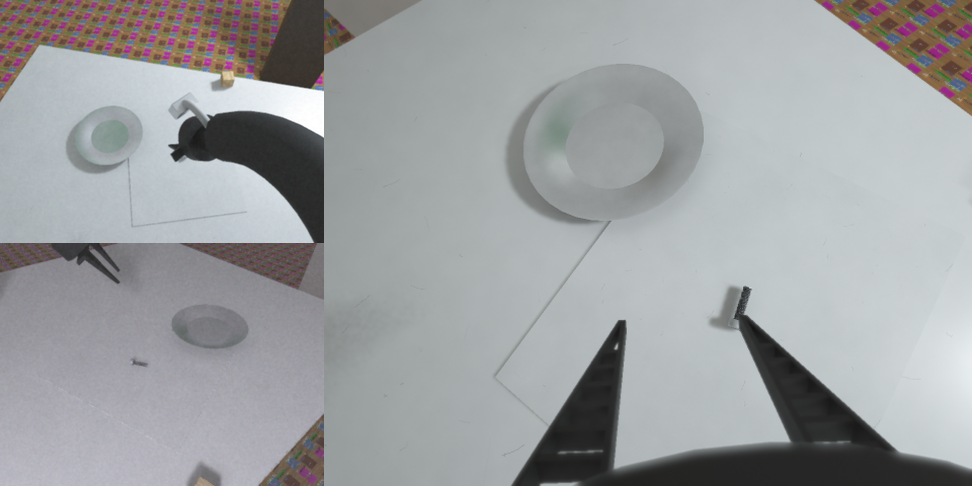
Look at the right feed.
Which is more near to the fingers, the plate at column 613, row 142 or the bolt at column 740, row 308? Answer: The bolt
